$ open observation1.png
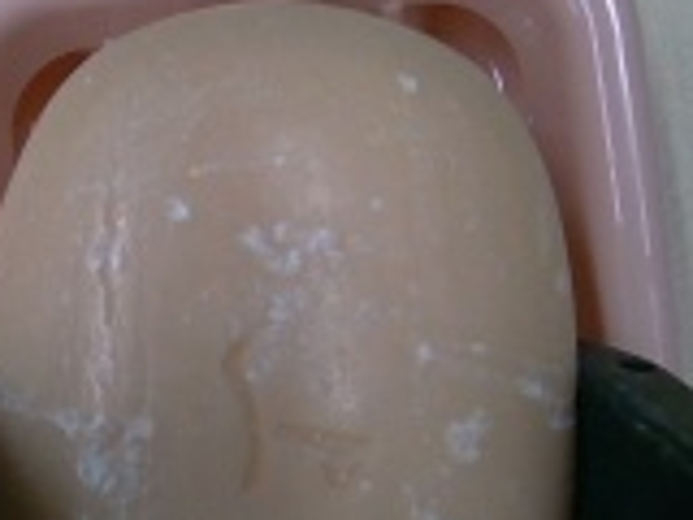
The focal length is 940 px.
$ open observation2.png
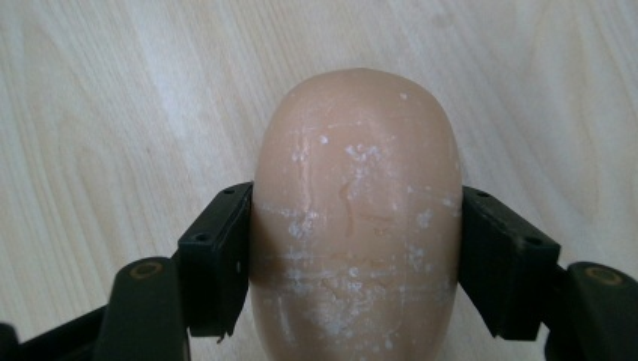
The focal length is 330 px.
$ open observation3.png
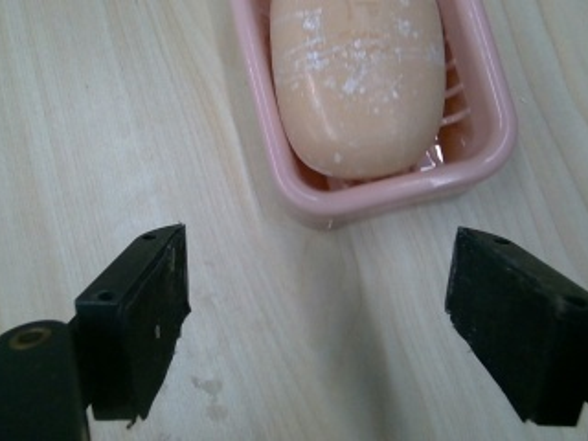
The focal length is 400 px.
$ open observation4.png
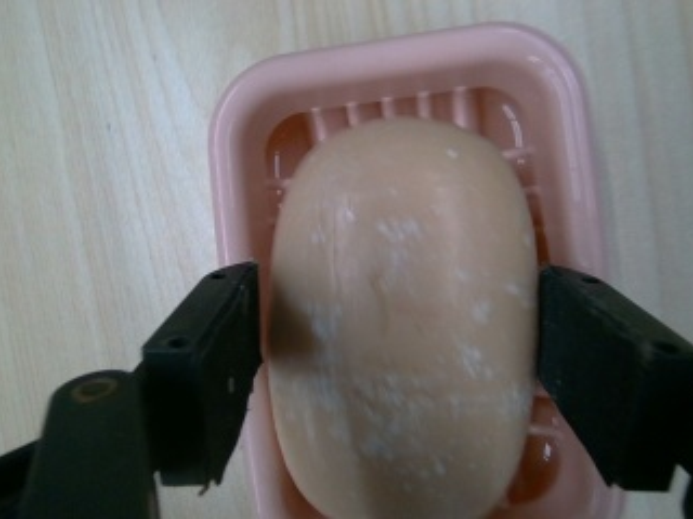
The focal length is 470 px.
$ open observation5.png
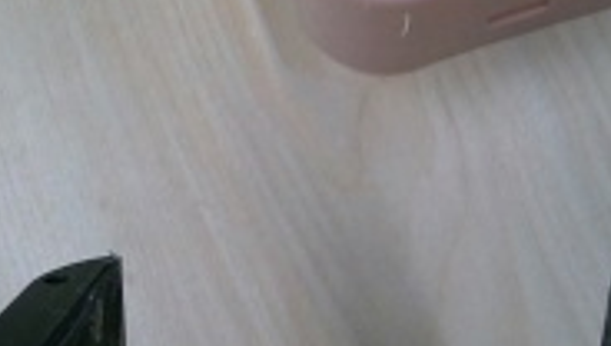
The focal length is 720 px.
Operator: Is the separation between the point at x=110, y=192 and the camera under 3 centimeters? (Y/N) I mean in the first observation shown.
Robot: N.
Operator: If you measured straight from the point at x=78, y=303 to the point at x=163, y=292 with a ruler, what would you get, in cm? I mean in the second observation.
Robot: 9.5
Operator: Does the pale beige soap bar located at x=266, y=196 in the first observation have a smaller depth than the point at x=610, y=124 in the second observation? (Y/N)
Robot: Y.
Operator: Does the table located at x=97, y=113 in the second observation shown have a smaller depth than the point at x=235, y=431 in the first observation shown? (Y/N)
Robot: N.
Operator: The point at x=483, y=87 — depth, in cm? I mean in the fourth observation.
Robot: 10.3
